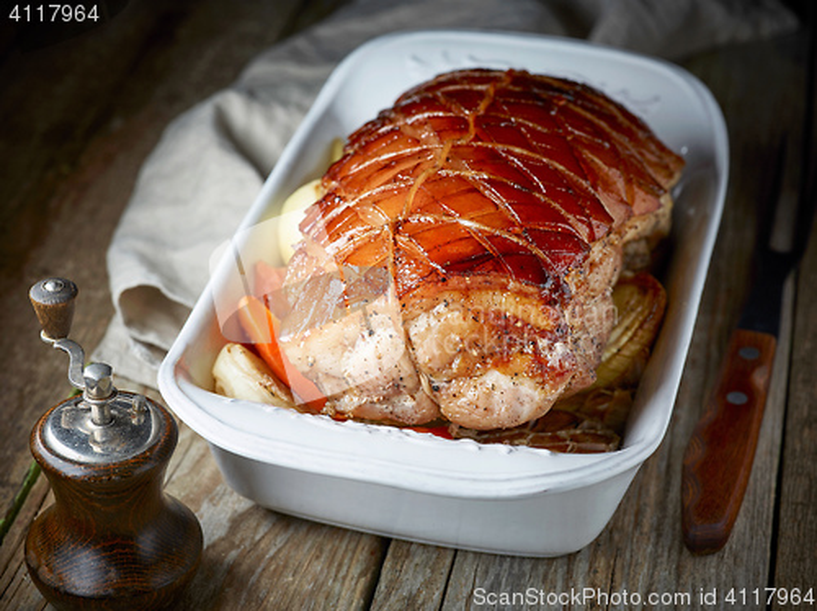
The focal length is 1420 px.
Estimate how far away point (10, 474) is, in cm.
77.1
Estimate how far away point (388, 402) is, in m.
0.716
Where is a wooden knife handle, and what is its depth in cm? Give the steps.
Position in the image: (726, 443)
Endpoints: (696, 553), (755, 332)
Apparent size = √((755 − 696)² + (553 − 332)²) = 229 px
Physical size ≈ 12.1 cm
Distance from the camera = focal length × physical size / apparent size = 1420 × 12.1 / 229 = 75.0 cm
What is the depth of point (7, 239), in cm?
93.2
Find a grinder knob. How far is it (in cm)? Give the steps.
Position in the image: (54, 306)
Endpoints: (53, 278), (56, 338)
Apparent size = √((56 − 53)² + (338 − 278)²) = 60 px
Physical size ≈ 2.7 cm
Distance from the camera = focal length × physical size / apparent size = 1420 × 2.7 / 60 = 63.9 cm
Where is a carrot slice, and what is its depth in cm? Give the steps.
Position in the image: (275, 353)
Endpoints: (241, 299), (317, 410)
Apparent size = √((317 − 241)² + (410 − 299)²) = 135 px
Physical size ≈ 7.0 cm
Distance from the camera = focal length × physical size / apparent size = 1420 × 7.0 / 135 = 73.6 cm
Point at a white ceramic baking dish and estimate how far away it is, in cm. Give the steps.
Position in the image: (433, 463)
Endpoints: (316, 517), (649, 61)
Apparent size = √((649 − 316)² + (517 − 61)²) = 565 px
Physical size ≈ 28.0 cm
Distance from the camera = focal length × physical size / apparent size = 1420 × 28.0 / 565 = 70.4 cm
